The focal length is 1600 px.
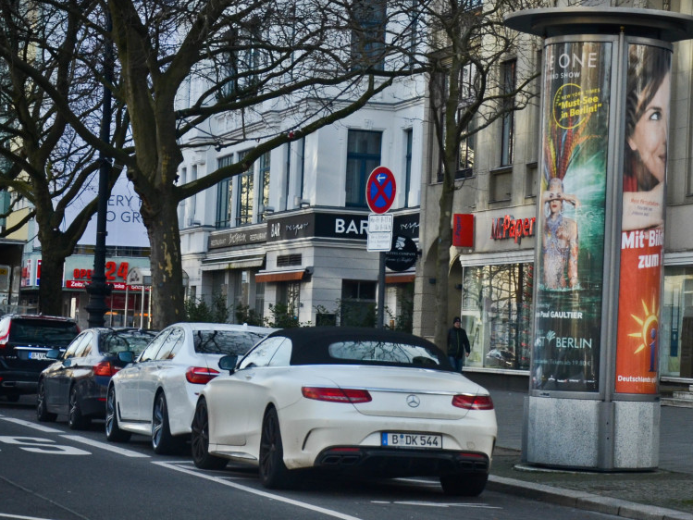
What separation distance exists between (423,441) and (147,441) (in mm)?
7866

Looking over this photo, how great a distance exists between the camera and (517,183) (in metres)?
36.7

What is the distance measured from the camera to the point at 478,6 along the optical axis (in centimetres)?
2317

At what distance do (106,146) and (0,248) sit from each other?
35.2 feet

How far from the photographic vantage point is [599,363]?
15.8 metres

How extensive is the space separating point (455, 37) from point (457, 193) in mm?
19273

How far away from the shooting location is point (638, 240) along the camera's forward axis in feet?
52.3

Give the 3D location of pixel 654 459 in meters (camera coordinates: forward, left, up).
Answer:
(16.12, -3.13, -2.02)

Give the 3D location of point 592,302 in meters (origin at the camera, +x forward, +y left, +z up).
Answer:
(15.94, -2.46, -0.42)

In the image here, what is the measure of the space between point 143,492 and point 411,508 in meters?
2.16

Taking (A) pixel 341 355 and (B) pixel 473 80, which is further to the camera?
(B) pixel 473 80

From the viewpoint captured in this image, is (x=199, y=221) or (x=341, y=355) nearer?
(x=341, y=355)

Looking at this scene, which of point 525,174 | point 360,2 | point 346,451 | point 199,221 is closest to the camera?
point 346,451

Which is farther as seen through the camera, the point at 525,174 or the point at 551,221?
the point at 525,174

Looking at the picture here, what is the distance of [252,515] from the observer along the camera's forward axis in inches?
450

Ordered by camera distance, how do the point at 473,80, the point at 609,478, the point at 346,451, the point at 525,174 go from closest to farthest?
the point at 346,451 < the point at 609,478 < the point at 473,80 < the point at 525,174

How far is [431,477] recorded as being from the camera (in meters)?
16.0

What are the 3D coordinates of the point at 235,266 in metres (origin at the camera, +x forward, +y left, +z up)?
(55.47, 3.84, -0.24)

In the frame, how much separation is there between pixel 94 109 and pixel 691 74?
561 inches

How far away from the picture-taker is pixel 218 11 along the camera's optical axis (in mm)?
24337

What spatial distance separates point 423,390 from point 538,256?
3.67 m

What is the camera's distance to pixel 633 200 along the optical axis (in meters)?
15.9

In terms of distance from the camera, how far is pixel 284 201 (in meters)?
52.4
